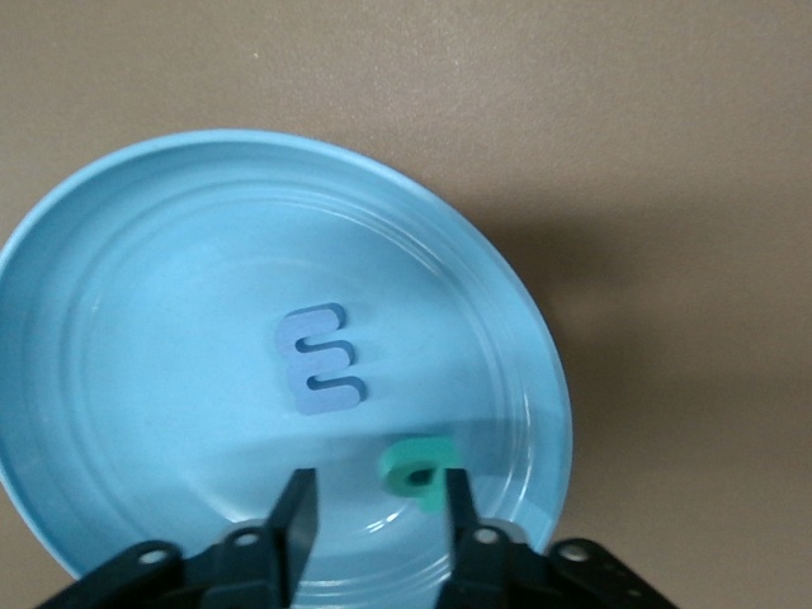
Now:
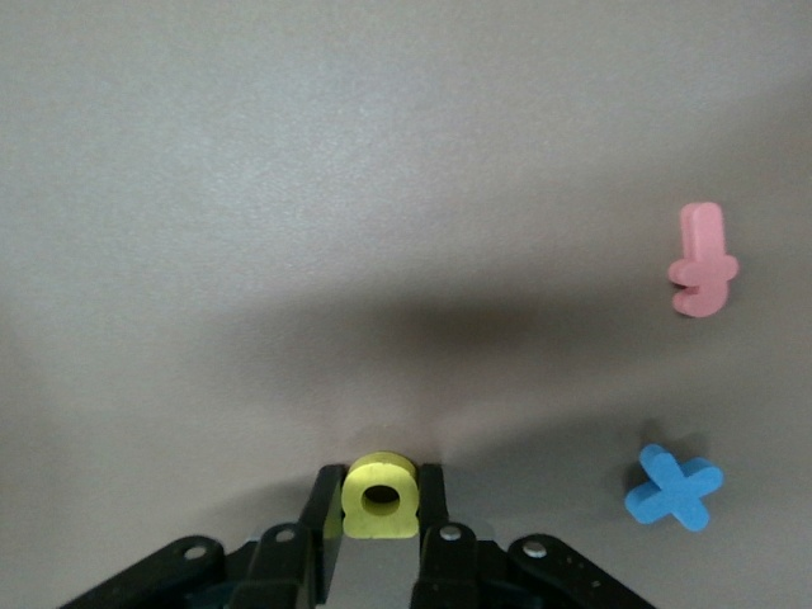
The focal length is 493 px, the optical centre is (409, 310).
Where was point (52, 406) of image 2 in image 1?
[653, 392]
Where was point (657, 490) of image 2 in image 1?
out of view
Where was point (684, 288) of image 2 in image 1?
out of view
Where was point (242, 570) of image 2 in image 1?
on the gripper
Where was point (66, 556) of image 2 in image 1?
[623, 513]
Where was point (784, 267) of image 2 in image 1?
out of view
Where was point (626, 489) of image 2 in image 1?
out of view
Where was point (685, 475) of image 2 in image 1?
out of view
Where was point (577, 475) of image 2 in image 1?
out of view
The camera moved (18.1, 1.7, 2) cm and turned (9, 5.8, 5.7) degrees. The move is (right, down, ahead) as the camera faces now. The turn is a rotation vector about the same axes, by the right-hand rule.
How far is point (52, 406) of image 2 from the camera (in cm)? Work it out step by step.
Match in image 1: (653, 392)
Lens distortion: small
Without the rotation = (653, 392) rotated by (-9, -5.8, -5.7) degrees = (611, 446)
Disparity in x = 611 − 52 = 559 px
Pixels from centre = 611 − 409 = 202 px
Depth = (focal length × move right − pixels from centre × move ahead) ÷ disparity = (493 × 18.1 − 202 × 2) ÷ 559 = (8923.3 − 404) ÷ 559 = 8519.3 ÷ 559 = 15.2 cm
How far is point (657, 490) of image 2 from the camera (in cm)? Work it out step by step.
Match in image 1: out of view, so can't triangulate
Depth ≈ 15.6 cm
